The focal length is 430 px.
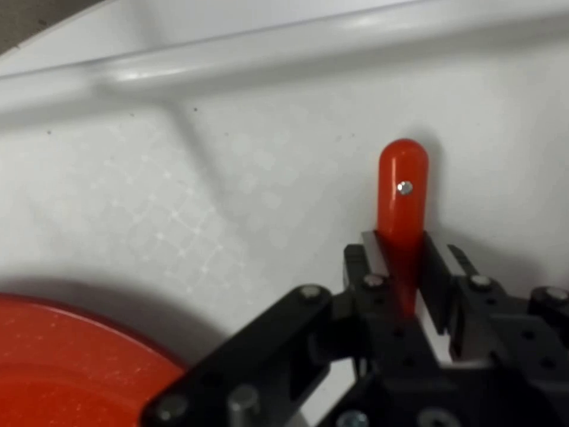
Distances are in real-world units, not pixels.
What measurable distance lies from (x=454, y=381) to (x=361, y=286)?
0.132 feet

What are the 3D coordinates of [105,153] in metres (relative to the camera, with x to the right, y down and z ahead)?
(-0.073, -0.025, 0.185)

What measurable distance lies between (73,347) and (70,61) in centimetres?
11.4

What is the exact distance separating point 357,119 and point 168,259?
3.90 inches

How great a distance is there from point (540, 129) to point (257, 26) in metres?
0.118

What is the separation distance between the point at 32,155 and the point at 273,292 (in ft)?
0.377

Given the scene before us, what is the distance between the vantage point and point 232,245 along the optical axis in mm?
187

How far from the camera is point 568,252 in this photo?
0.169m

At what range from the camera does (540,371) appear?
83 mm

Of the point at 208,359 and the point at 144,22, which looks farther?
the point at 144,22

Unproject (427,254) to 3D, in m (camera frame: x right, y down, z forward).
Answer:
(0.053, 0.015, 0.157)

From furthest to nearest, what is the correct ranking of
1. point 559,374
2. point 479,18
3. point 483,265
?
point 483,265 > point 479,18 > point 559,374

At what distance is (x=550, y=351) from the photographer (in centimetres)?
8.9

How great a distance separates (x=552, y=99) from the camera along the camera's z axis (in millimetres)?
160

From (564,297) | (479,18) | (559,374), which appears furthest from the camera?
(479,18)

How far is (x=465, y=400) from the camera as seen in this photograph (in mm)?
84

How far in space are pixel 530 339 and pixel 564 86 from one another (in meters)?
0.114

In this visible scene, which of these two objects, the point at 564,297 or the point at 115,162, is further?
the point at 115,162

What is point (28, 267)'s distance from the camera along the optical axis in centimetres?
19.9

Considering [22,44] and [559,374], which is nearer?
[559,374]

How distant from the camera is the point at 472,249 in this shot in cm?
17.4

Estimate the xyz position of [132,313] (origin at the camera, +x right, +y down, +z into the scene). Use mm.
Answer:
(-67, 44, 198)

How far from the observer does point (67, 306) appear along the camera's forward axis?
177 mm
